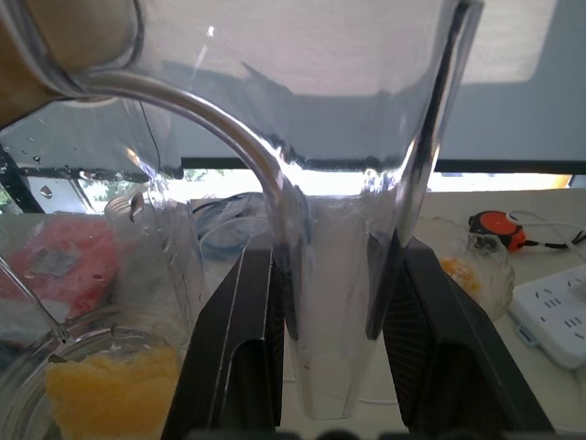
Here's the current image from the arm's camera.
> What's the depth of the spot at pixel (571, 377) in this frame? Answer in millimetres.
Estimated at 341 mm.
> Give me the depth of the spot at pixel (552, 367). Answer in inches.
Estimated at 13.7 in.
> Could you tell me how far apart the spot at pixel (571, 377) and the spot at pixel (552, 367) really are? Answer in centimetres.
My estimate is 1.6 cm.
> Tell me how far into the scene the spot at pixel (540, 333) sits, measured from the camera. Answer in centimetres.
35.5 cm or so.
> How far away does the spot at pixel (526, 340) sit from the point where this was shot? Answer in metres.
Somewhere near 0.365 m.
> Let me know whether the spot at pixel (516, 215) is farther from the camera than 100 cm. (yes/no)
No
